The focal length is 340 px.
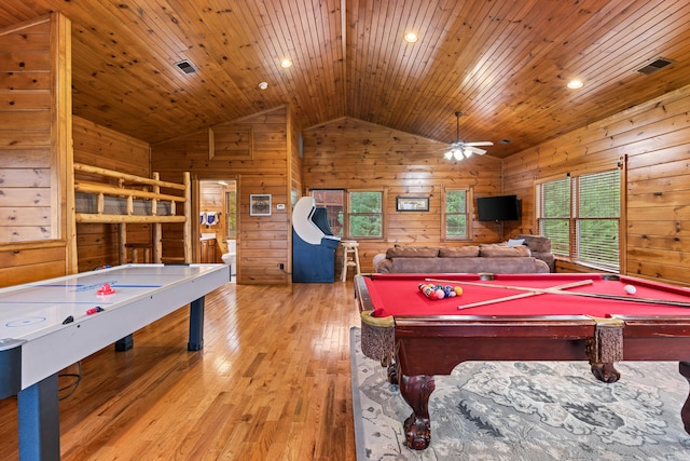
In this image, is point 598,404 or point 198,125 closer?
point 598,404

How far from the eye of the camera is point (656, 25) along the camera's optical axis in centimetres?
279

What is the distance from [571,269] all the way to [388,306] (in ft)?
15.7

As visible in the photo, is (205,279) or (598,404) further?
(205,279)

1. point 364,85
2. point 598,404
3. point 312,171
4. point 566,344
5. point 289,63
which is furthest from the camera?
point 312,171

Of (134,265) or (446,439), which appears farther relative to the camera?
(134,265)

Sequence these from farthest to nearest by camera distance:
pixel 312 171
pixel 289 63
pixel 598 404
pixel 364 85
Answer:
pixel 312 171, pixel 364 85, pixel 289 63, pixel 598 404

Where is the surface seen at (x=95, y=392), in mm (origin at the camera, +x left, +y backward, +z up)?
(1696, -2279, -1099)

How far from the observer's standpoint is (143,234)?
19.8 ft

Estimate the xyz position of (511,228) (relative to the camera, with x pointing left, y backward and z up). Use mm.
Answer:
(-3552, -7152, 46)

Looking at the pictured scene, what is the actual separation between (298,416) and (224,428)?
41 cm

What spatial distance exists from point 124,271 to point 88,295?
3.83ft

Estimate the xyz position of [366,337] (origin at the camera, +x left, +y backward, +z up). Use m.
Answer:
(-0.09, -1.47, -0.47)

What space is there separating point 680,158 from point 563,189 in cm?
201

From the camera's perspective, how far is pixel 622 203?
4.34 meters

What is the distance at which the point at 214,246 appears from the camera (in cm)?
836

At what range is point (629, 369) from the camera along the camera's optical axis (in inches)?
99.1

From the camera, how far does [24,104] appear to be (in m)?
2.83

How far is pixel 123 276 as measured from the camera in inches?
103

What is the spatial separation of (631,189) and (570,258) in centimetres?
153

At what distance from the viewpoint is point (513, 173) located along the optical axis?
7.05m

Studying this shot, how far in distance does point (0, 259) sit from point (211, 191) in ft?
21.1

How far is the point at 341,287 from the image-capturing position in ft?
19.2
